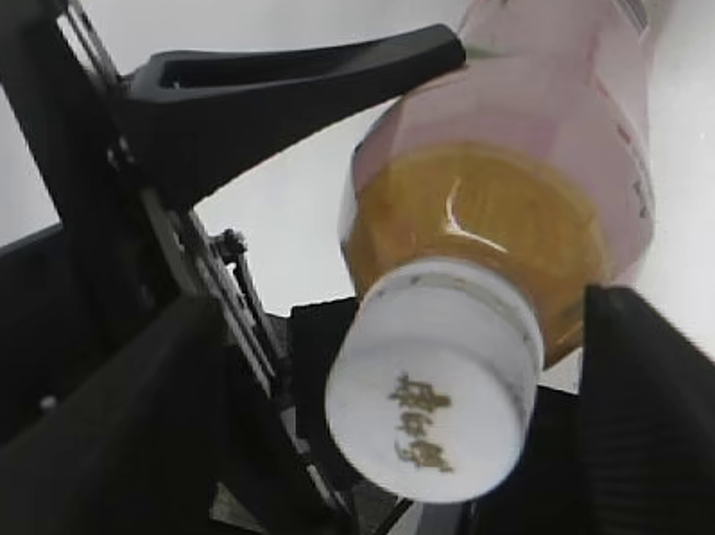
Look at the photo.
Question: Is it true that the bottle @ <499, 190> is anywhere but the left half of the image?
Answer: yes

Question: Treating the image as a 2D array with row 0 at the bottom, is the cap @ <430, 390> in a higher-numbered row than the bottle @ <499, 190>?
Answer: no

